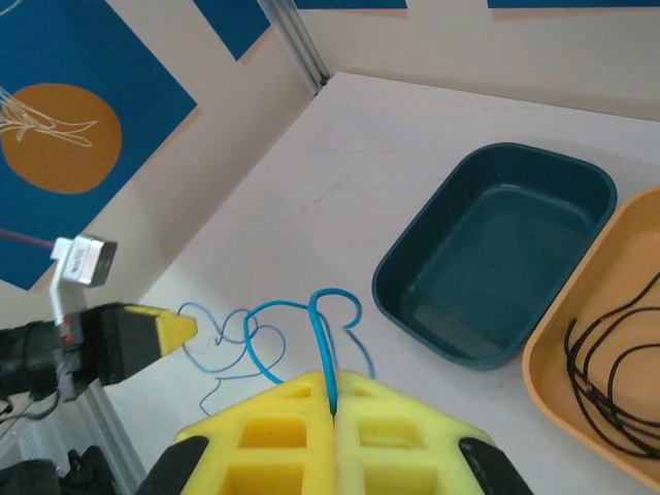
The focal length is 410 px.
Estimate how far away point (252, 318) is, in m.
0.572
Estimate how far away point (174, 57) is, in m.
0.654
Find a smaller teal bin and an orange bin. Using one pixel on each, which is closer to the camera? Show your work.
Smaller teal bin: pixel (472, 273), depth ≈ 45.8 cm
Orange bin: pixel (620, 265), depth ≈ 39.3 cm
Compare the depths: 39.3 < 45.8
Closer to the camera: orange bin
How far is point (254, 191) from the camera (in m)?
0.720
